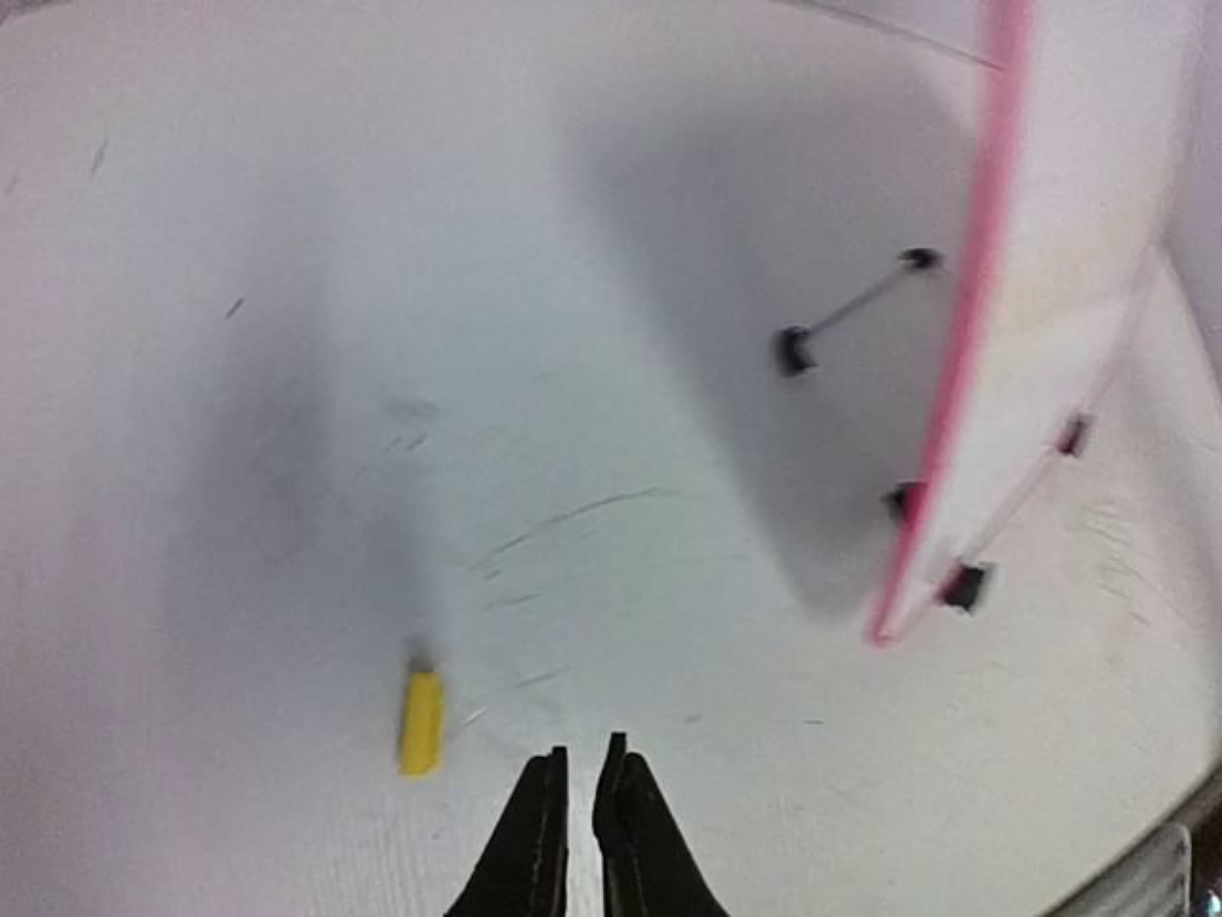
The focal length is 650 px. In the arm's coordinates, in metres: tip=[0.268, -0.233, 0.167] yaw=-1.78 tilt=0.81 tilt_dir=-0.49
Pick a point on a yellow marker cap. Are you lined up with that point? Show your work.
Yellow marker cap: at (422, 717)
Where the gripper would land if it went straight down: (480, 703)
Offset right in the picture: about -0.022 m
Offset up in the picture: about -0.006 m
Picture right, in the arm's axes = (cos(yaw), sin(yaw)) = (cos(-1.78), sin(-1.78)) = (-0.208, -0.978)
Picture up, in the arm's axes = (-sin(yaw), cos(yaw)) = (0.978, -0.208)
Move = offset right * picture right + offset up * picture up = -0.022 * (-0.208, -0.978) + (-0.006) * (0.978, -0.208) = (-0.001, 0.023) m
New position = tip + move = (0.268, -0.233) + (-0.001, 0.023) = (0.267, -0.210) m
Distance to move = sqrt((-0.001)^2 + 0.023^2) = 0.023 m
Lined up (within 0.02 m)? 0.023 >= 0.02, so no
